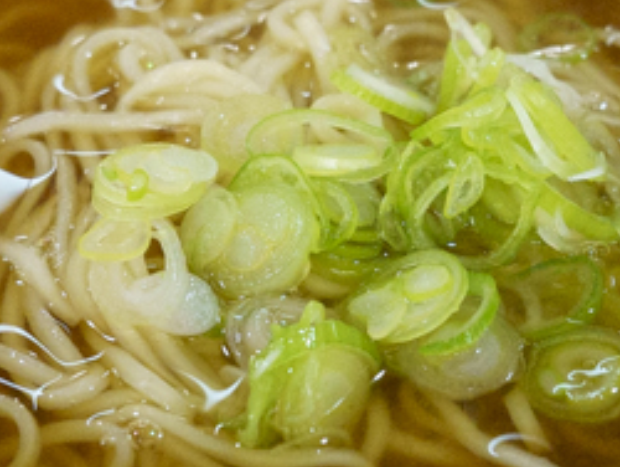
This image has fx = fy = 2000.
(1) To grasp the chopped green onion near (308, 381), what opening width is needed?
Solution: 1.6 cm
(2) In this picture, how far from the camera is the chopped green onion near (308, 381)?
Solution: 20.6 cm
